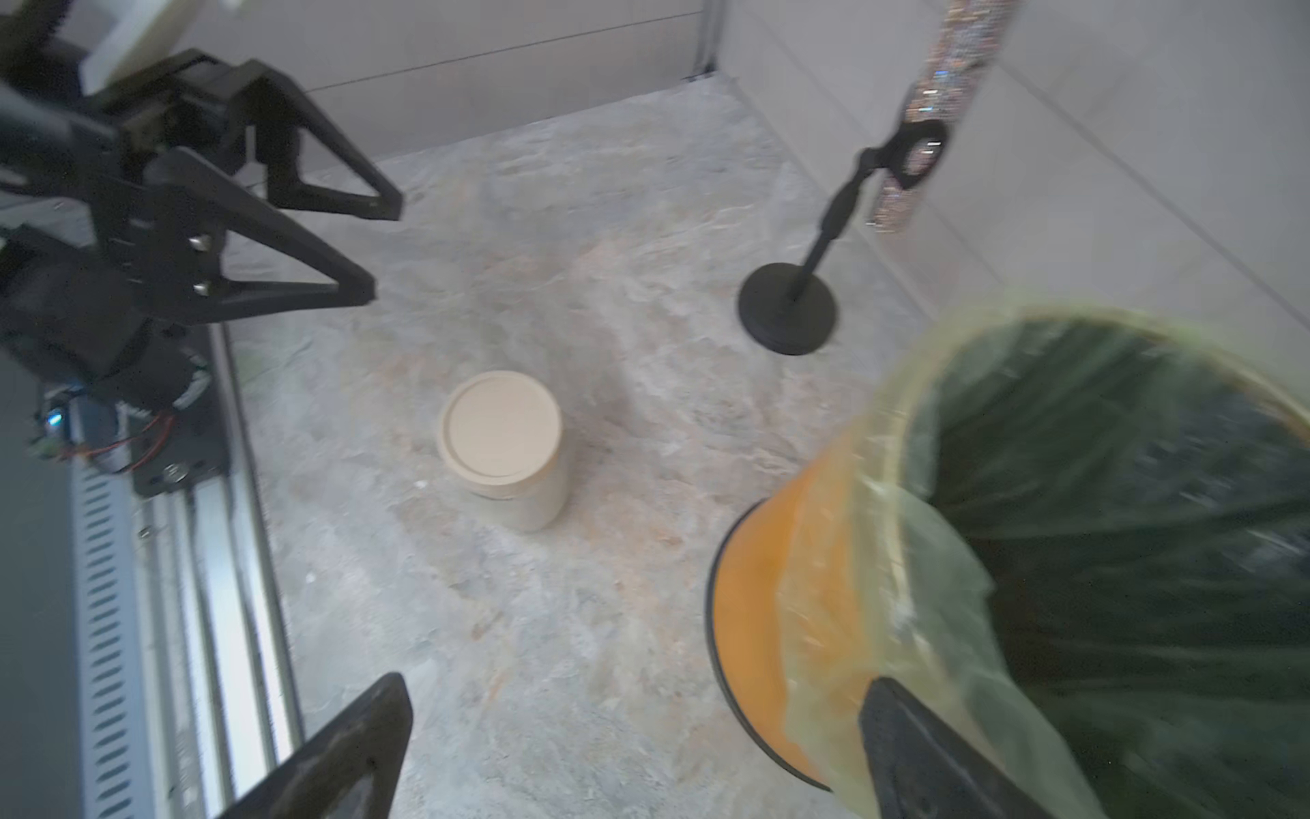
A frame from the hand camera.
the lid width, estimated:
79 millimeters
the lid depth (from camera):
313 millimeters
